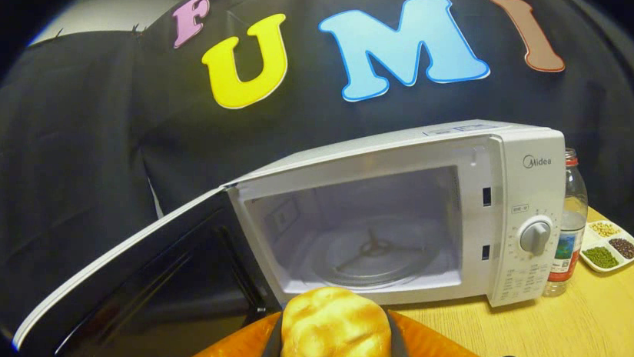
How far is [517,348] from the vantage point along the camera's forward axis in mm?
142

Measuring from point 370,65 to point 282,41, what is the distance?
0.261 m

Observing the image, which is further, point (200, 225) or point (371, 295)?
point (371, 295)

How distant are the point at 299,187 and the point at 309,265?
7.54 inches

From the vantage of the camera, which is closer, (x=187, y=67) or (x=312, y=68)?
(x=312, y=68)

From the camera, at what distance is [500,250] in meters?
0.197

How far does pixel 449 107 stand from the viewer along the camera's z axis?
19.08 inches

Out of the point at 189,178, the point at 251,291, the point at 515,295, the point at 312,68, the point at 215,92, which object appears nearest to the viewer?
the point at 515,295

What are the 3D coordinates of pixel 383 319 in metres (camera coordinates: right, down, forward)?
(0.033, 0.081, 0.105)

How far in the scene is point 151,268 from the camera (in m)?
0.161

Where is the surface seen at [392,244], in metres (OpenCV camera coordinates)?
(0.123, 0.121, 0.385)

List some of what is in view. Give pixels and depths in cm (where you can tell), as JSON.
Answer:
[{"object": "small white dish", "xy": [610, 245]}, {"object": "plastic bottle", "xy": [568, 231]}, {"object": "white microwave", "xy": [522, 185], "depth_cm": 17.0}, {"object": "glass turntable", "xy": [375, 252]}, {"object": "wooden table", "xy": [529, 338], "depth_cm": 14.6}, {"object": "golden bread roll", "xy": [334, 341], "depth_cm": 9.1}]

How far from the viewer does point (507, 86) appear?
40.8 cm

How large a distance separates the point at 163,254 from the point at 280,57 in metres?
0.626

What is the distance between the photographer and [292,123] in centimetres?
64.7

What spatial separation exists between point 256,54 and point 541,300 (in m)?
0.874

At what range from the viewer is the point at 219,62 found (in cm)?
67.8

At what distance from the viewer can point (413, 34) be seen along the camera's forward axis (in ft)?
1.513
